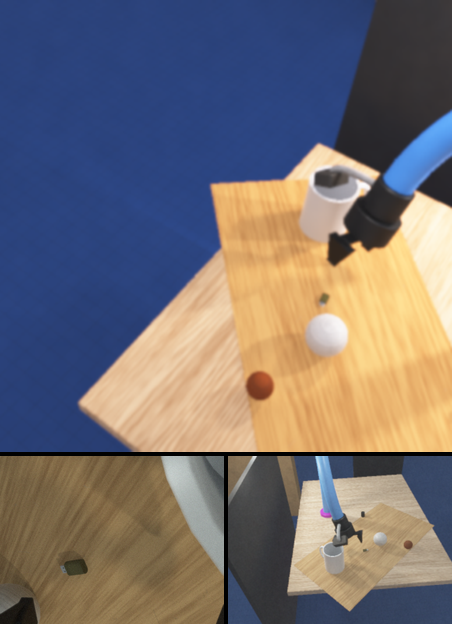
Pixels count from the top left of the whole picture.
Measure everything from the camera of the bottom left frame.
**Question:** 16 inches: is the ball at (x=14, y=597) farther than that from the camera? True or false?
**Answer:** False.

**Question:** Report the depth value at the plug at (x=74, y=567).
**Answer:** 7.3 inches.

**Question:** Please verify whether the lens is less than 8 inches from the point at (x=127, y=506). True or false?
**Answer:** True.

**Question:** Is it more than 4 inches from the camera to the point at (x=80, y=515)? True or false?
**Answer:** True.

**Question:** Which has more distance from the camera: the point at (x=36, y=508) or the point at (x=137, y=498)?
**Answer:** The point at (x=36, y=508).

